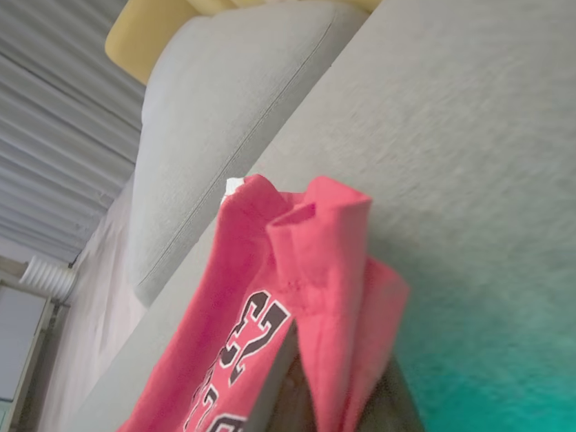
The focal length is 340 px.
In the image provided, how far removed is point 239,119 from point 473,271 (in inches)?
17.40

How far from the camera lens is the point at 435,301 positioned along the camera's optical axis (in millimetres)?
102

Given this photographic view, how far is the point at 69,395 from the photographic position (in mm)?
1760

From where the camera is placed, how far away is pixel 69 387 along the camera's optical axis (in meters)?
1.849

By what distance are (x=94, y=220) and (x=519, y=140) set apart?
420.1 centimetres

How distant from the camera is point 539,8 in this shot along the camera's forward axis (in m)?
0.133

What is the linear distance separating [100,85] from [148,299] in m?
3.364

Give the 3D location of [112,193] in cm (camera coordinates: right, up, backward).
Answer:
(-175.9, 21.6, -370.6)

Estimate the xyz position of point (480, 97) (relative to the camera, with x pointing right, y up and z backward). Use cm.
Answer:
(7.6, 4.7, -13.1)

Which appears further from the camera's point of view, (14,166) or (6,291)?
(14,166)

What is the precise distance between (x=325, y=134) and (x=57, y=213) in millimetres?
4124

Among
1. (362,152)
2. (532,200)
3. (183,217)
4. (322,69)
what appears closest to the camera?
(532,200)

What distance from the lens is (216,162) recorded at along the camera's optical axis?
1.643 ft

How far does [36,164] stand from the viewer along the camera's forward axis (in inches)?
134.39

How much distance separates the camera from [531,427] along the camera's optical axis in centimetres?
6.8

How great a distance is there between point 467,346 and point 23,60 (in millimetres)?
3922

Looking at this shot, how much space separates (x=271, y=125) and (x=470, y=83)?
35.4cm

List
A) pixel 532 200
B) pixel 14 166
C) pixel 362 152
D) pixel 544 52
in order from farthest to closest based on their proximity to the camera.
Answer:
pixel 14 166
pixel 362 152
pixel 544 52
pixel 532 200

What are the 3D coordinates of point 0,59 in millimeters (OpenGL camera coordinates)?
(-2287, 1242, -3040)

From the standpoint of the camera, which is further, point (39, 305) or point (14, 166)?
point (14, 166)

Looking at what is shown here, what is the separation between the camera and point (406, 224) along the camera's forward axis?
0.126m

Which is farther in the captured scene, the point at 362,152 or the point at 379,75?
the point at 379,75

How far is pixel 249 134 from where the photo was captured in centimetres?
48.3
